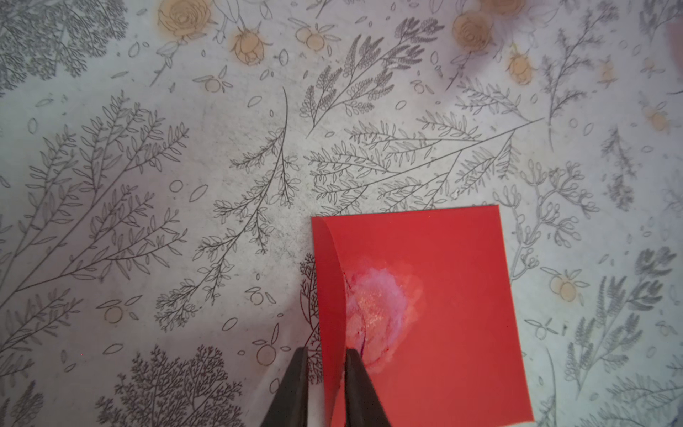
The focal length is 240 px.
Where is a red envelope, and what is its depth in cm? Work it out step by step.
Position in the image: (416, 294)
Endpoints: (320, 327), (514, 314)
Span in the image = sqrt((514 - 320)^2 + (327 - 314)^2) = 194 px
Actual span ≈ 10.4 cm
Depth = focal length * actual span / span in the image = 240 * 10.4 / 194 = 12.9 cm
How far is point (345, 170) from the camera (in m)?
0.130
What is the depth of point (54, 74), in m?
0.119
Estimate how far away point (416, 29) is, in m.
0.148
